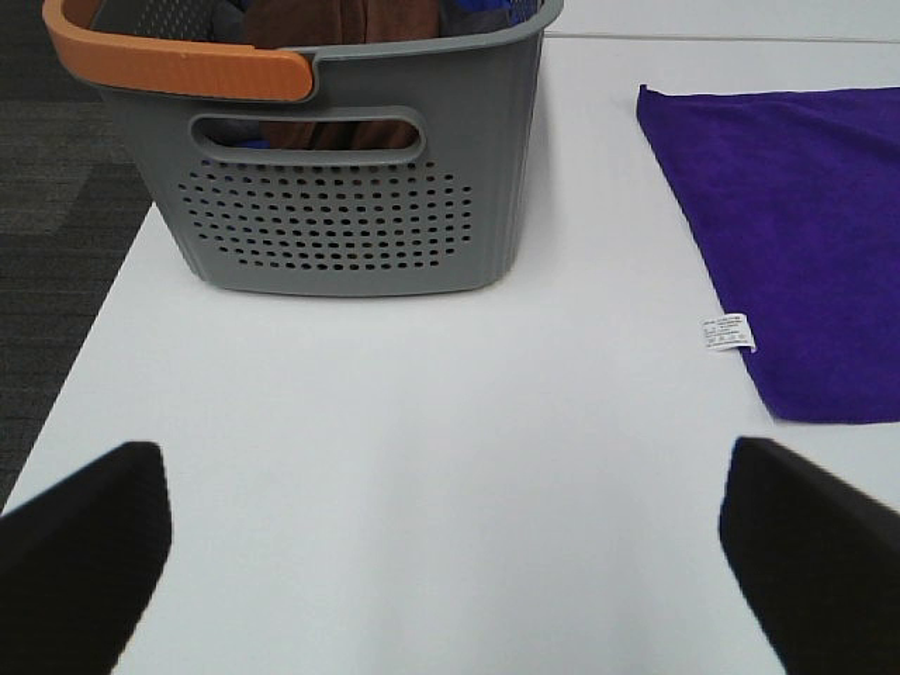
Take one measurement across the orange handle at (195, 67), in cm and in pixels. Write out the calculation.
Real size ≈ 12.5 cm
Endpoints: (49, 28), (303, 96)
Size in the image = √((303 − 49)² + (96 − 28)²) = 263 px
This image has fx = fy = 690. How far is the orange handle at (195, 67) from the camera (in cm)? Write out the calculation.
Depth = focal length × real size ÷ size in the image = 690 × 12.5 ÷ 263 = 32.8 cm
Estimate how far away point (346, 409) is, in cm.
41.4
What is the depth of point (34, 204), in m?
1.593
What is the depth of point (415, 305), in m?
0.465
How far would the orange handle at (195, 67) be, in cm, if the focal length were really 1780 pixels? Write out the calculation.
Depth = focal length × real size ÷ size in the image = 1780 × 12.5 ÷ 263 = 84.6 cm
